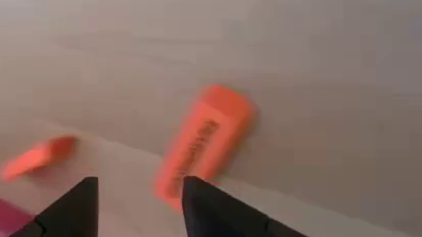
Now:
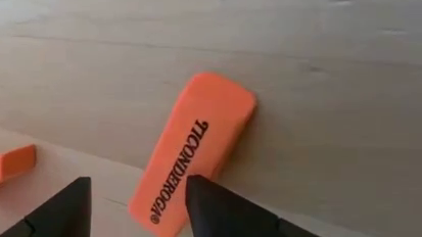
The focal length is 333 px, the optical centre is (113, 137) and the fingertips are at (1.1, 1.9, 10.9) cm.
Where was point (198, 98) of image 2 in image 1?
[211, 105]
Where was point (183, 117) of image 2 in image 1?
[198, 118]
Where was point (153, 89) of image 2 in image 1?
[175, 97]
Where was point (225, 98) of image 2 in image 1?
[230, 105]
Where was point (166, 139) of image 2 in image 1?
[183, 134]
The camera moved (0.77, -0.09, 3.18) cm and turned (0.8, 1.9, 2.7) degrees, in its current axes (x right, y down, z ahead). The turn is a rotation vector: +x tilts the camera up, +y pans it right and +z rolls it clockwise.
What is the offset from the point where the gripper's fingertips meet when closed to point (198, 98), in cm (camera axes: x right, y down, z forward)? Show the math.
Match in image 1: (211, 105)
Lens distortion: small
Corrected for the turn = (211, 105) rotated by (-0.8, -1.9, -2.7) degrees = (198, 106)
Disparity in y = 106 - 98 = 8 px, too small to triangulate
Depth: about 9.8 cm
Right of the camera = (x - centre x) * depth / focal length = (198 - 113) * 9.8 / 333 = 2.5 cm
Down from the camera = (y - centre y) * depth / focal length = (98 - 137) * 9.8 / 333 = -1.1 cm
From the fingertips = (right, down, depth) - fingertips = (2.5, -1.1, 9.8) - (1.1, 1.9, 10.9) = (1.4, -3.0, -1.1) cm
Would the fingertips close on that exact spot? no
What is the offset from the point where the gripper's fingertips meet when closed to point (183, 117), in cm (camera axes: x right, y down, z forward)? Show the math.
Match in image 1: (198, 118)
Lens distortion: small
Corrected for the turn = (198, 118) rotated by (-0.8, -1.9, -2.7) degrees = (185, 119)
Disparity in x = 185 - 183 = 2 px, too small to triangulate
Depth: about 10.2 cm
Right of the camera = (x - centre x) * depth / focal length = (183 - 113) * 10.2 / 333 = 2.1 cm
Down from the camera = (y - centre y) * depth / focal length = (117 - 137) * 10.2 / 333 = -0.6 cm
From the fingertips = (right, down, depth) - fingertips = (2.1, -0.6, 10.2) - (1.1, 1.9, 10.9) = (1.0, -2.5, -0.7) cm
Would the fingertips close on that exact spot? no
